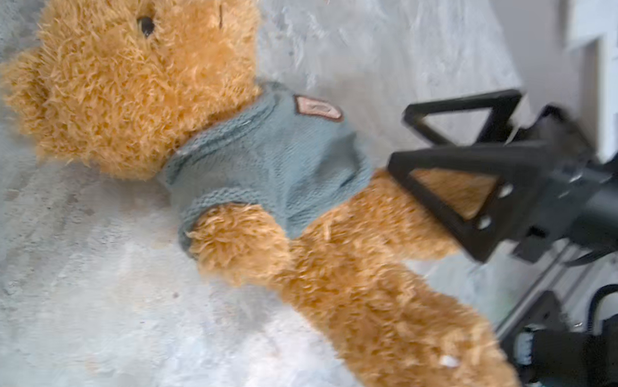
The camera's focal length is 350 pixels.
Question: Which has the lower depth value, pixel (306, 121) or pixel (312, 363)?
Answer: pixel (306, 121)

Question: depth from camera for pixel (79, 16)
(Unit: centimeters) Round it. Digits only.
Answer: 17

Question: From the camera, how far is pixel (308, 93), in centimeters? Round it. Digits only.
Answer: 35

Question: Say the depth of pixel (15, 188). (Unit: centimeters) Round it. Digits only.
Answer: 19

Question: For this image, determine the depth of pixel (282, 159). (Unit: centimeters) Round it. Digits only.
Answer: 20

